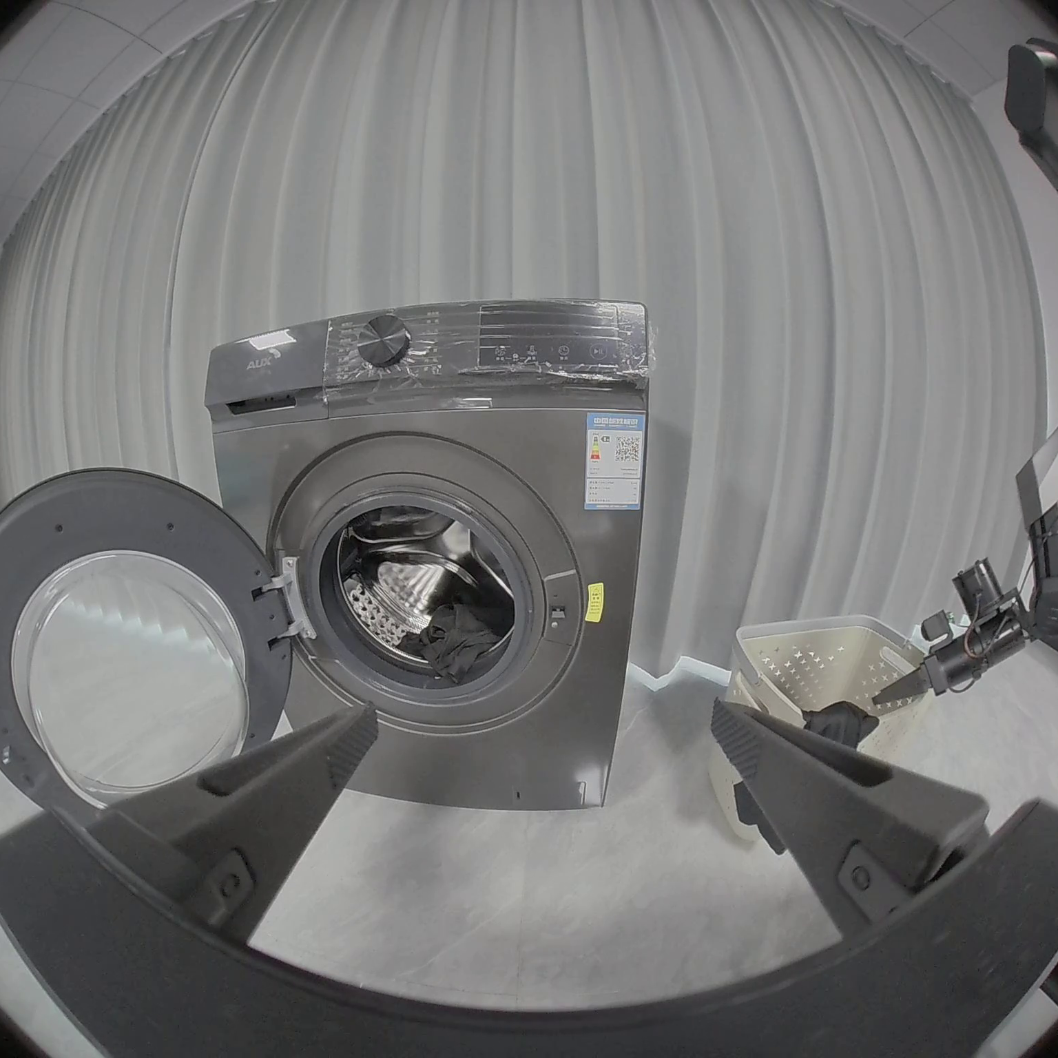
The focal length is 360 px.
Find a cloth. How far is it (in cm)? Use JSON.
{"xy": [457, 637], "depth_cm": 56.5}
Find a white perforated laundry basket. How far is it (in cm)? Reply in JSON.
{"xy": [792, 667], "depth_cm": 62.2}
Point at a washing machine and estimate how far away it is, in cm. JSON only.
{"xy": [420, 545], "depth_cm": 75.3}
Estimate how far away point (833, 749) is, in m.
0.055
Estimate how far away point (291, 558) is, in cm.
45.3
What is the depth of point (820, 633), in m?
0.600
